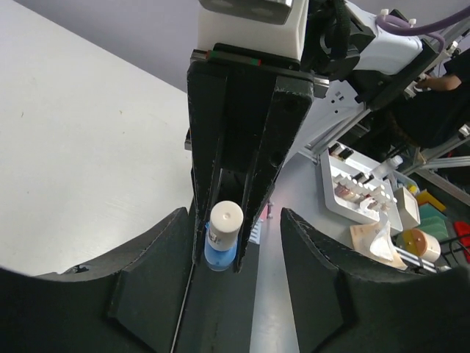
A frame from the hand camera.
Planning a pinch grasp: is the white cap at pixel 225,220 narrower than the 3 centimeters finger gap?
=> yes
